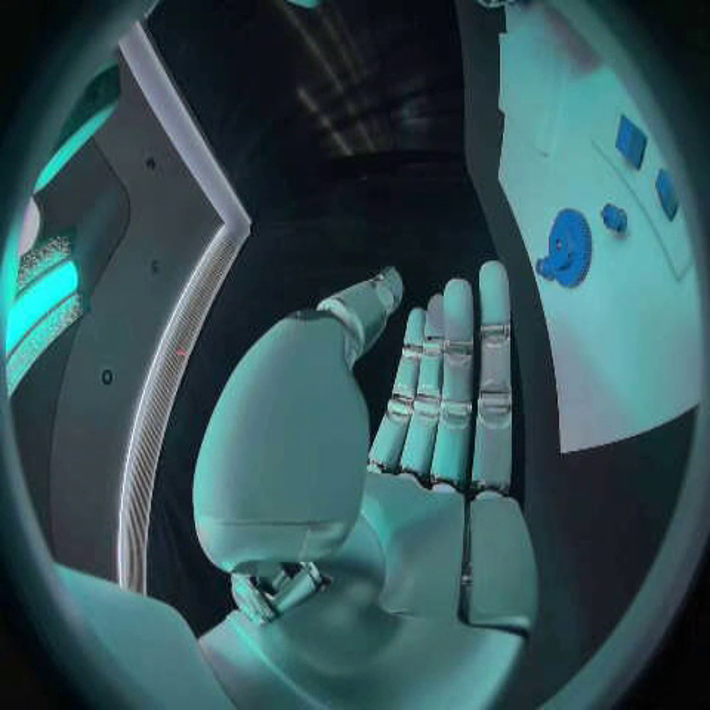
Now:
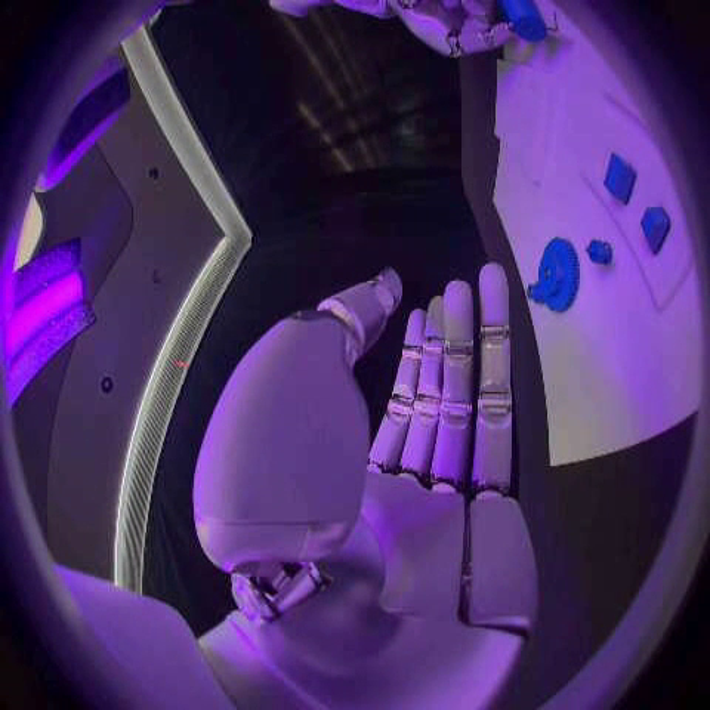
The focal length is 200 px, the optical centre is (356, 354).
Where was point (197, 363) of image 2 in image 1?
[197, 352]
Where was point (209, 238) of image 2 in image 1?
[208, 226]
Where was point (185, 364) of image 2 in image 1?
[185, 353]
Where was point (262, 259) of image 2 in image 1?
[262, 246]
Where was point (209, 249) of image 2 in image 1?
[208, 237]
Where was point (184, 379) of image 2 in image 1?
[184, 369]
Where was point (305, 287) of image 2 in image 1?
[305, 273]
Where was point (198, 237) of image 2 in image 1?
[197, 225]
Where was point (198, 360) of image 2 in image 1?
[199, 349]
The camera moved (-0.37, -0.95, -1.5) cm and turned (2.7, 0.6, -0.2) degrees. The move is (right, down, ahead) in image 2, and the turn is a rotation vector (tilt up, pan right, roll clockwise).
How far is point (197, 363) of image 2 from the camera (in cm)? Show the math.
Same point in image 1: (197, 352)
Lens distortion: too large to triangulate
Depth ~ 98.5 cm
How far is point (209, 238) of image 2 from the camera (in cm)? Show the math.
Same point in image 1: (208, 226)
Lens distortion: too large to triangulate
Depth ~ 107.9 cm
